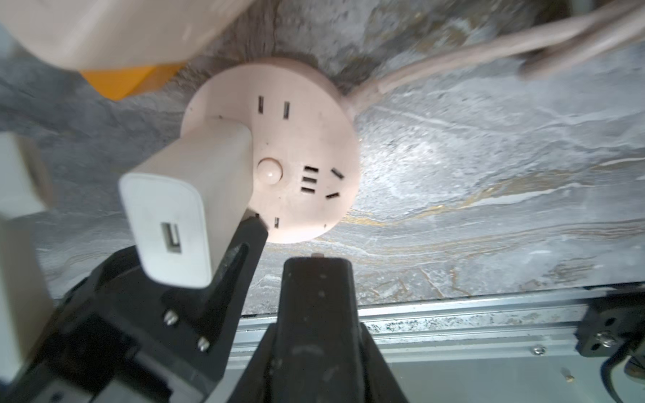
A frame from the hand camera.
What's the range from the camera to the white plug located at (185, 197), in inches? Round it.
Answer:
Roughly 3 in.
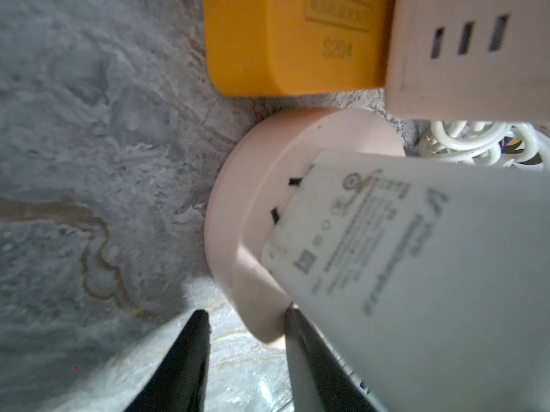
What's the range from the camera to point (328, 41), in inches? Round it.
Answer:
Roughly 3 in.
